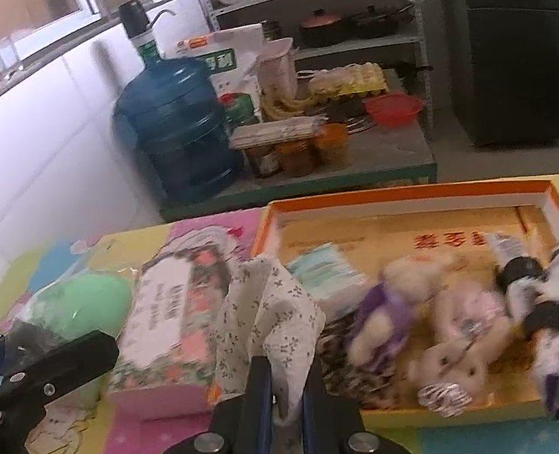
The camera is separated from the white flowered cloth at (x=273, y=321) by 12.9 cm.
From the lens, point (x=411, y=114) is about 110.4 cm away.
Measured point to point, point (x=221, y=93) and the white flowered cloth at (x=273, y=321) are 128.5 cm apart.
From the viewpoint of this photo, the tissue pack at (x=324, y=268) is 29.8 cm away.
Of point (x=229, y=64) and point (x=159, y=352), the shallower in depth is point (x=159, y=352).
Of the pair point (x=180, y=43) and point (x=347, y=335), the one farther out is point (x=180, y=43).
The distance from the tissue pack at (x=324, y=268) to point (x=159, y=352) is 14.1 cm.
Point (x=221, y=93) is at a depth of 129.4 cm.
